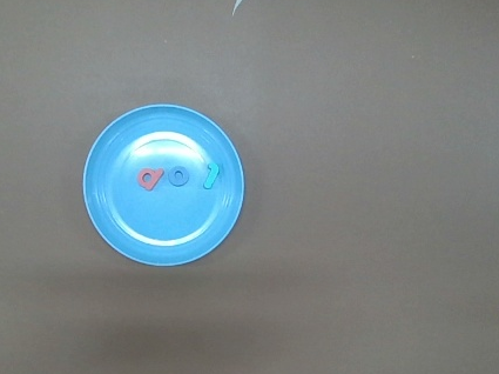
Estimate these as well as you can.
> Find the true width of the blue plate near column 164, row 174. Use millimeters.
197 millimeters
